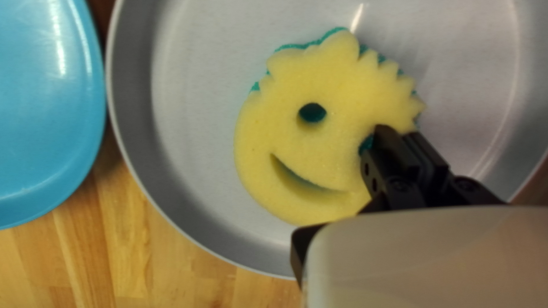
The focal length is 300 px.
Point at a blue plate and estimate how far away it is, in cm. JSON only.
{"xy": [52, 85], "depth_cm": 17.6}
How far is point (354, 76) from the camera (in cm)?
14.2
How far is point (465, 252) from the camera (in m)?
0.07
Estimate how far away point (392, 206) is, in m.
0.10
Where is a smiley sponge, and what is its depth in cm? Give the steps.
Location: (332, 91)
Edges: (266, 209), (370, 49)
Size in pixels = √((370 - 266)² + (209 - 49)²) = 191 px
Actual size ≈ 9.8 cm
Distance = focal length · actual size / size in pixels = 300 · 9.8 / 191 = 15.4 cm
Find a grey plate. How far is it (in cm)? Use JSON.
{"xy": [191, 46], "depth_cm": 16.7}
